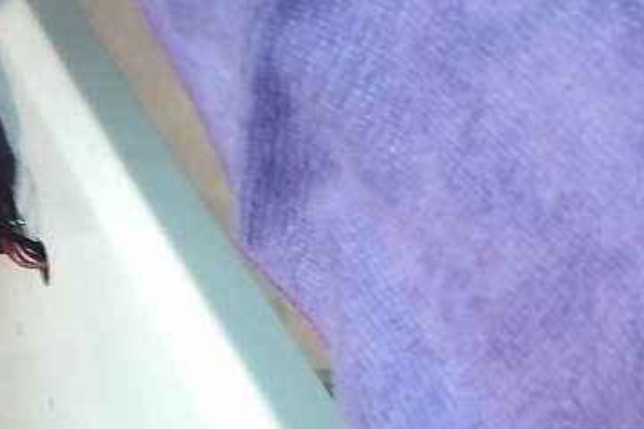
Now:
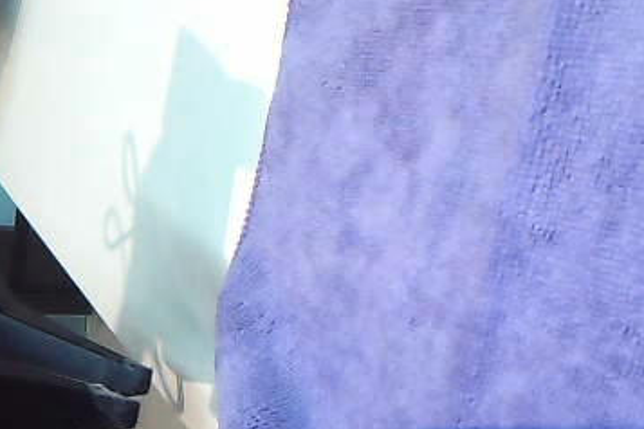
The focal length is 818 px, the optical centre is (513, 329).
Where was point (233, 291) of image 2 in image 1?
out of view
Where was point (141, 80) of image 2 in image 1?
out of view
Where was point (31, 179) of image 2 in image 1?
out of view
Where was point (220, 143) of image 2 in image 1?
out of view
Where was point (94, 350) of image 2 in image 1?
out of view
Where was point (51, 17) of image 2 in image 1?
out of view
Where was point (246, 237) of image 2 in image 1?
out of view
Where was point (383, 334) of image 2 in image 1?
out of view
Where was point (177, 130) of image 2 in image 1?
out of view
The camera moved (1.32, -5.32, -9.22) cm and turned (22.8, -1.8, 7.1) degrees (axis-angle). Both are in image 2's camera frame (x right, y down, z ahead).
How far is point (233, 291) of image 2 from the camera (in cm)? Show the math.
In image 1: out of view, so can't triangulate
Depth by eye ≈ 31.9 cm
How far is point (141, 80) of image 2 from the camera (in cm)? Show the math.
In image 1: out of view, so can't triangulate
Depth by eye ≈ 41.7 cm
